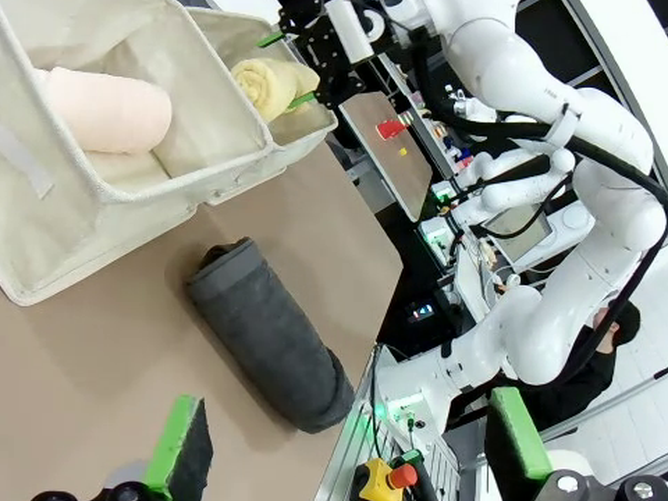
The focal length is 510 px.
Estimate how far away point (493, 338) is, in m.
0.977
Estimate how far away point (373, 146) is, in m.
2.014
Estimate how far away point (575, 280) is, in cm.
83.6
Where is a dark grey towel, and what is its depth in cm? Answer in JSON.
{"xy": [272, 350], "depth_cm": 47.6}
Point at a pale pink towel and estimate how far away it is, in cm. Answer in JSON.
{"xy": [106, 113], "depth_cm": 41.3}
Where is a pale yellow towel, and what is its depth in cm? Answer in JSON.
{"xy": [272, 81], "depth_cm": 58.4}
